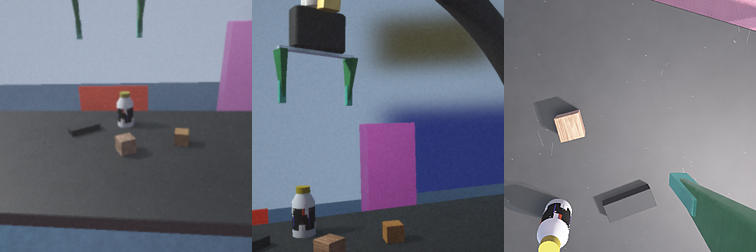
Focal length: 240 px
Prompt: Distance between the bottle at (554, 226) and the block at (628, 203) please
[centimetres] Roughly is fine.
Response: 14 centimetres.

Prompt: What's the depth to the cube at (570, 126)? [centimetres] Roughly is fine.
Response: 36 centimetres.

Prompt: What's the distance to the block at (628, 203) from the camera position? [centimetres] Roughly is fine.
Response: 42 centimetres.

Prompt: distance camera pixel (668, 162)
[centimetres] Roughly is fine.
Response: 44 centimetres.

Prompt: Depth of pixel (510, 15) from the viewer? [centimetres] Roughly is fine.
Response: 35 centimetres.

